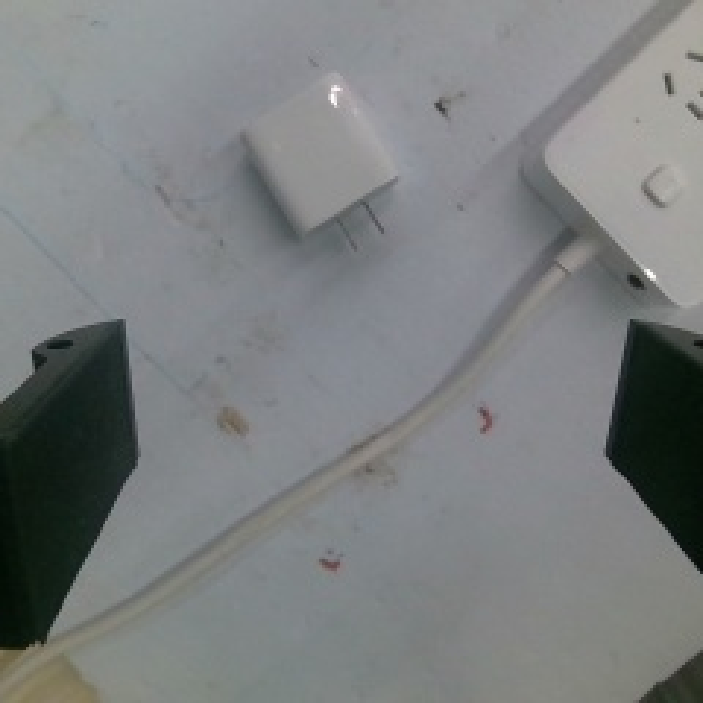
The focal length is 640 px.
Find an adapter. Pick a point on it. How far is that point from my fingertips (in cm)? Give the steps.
Where the fingertips would meet: pixel (373, 363), depth ≈ 11.2 cm
Adapter: pixel (320, 150), depth ≈ 24.8 cm
Forward = object depth - fingertip depth = 24.8 - 11.2 = 13.6 cm
Right of the fingertips ≈ -0.8 cm
Down from the fingertips ≈ -8.0 cm
Straight-line distance = √(forward² + right² + down²) = √(13.6² + (-0.8)² + (-8.0)²) = 15.8 cm
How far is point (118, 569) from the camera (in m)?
0.298
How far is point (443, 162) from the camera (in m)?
0.270
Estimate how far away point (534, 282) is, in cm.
27.2
